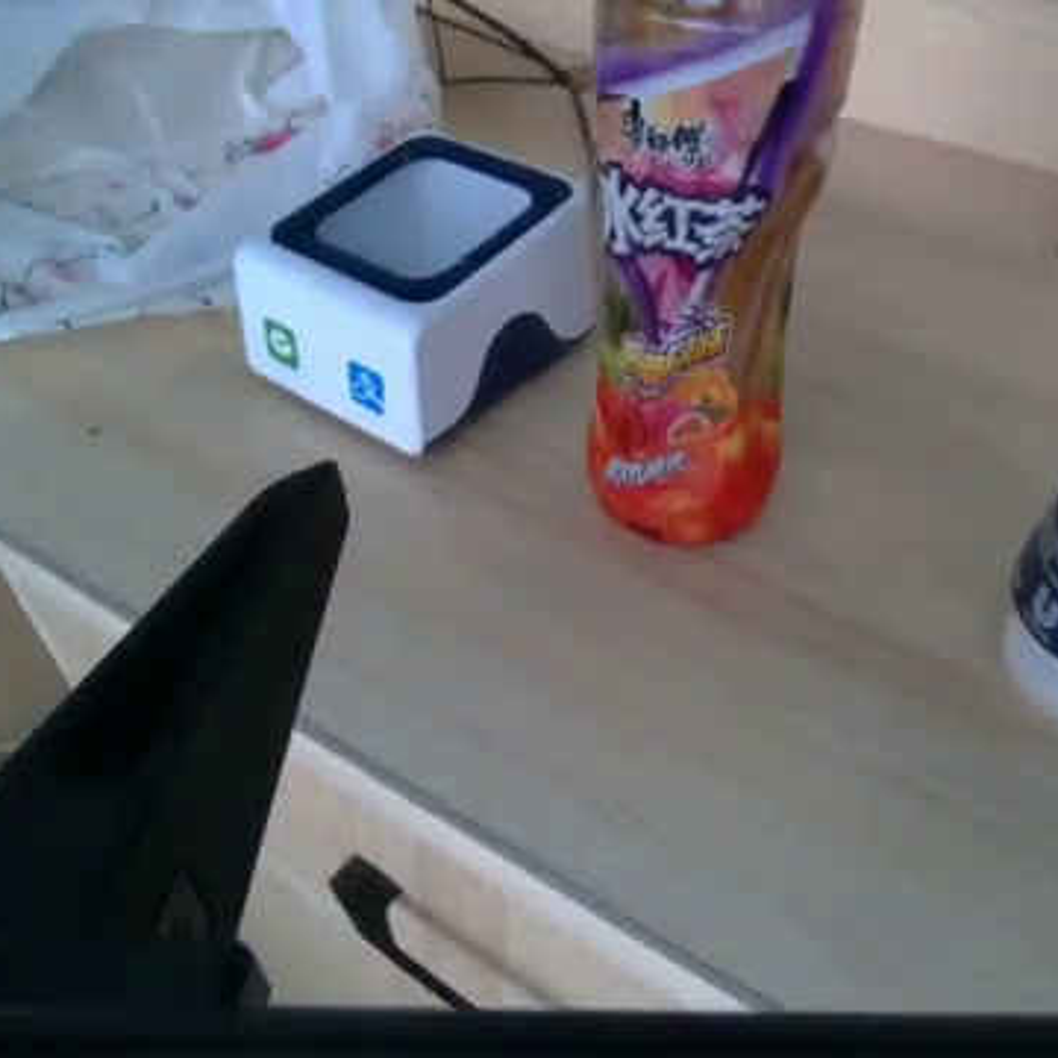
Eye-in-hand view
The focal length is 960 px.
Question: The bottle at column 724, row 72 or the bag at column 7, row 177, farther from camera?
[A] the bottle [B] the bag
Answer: [B] the bag

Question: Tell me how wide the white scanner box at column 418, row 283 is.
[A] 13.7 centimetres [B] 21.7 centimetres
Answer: [A] 13.7 centimetres

